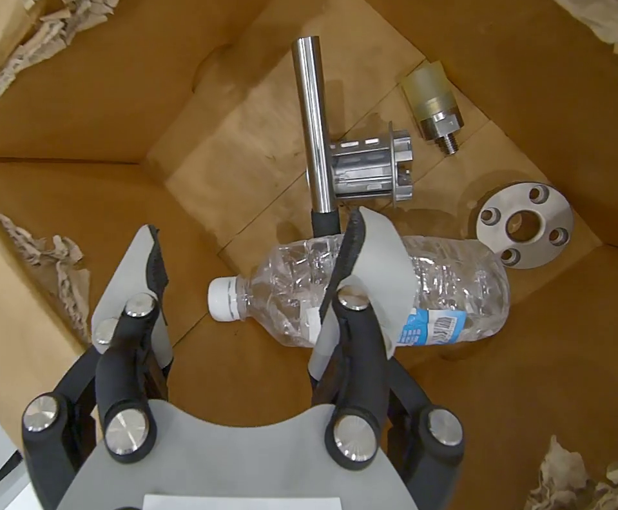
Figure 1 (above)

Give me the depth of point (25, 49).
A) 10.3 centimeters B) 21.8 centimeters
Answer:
A
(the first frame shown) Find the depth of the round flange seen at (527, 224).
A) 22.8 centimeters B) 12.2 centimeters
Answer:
A
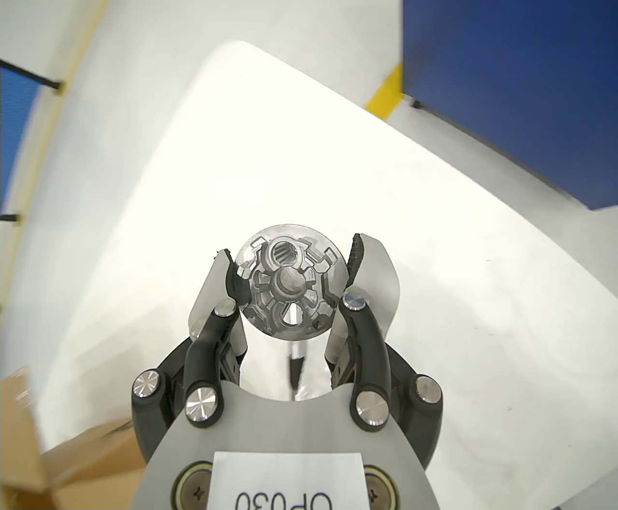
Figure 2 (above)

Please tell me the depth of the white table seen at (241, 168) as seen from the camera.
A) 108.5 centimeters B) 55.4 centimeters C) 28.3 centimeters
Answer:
C
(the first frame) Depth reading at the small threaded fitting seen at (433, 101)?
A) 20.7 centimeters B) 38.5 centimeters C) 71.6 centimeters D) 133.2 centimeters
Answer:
A
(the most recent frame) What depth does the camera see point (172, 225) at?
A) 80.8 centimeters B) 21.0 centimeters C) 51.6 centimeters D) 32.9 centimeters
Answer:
D
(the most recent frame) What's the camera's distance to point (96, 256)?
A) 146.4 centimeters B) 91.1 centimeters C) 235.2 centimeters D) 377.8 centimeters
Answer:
A
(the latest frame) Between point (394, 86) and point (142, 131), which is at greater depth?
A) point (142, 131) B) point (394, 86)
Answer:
A
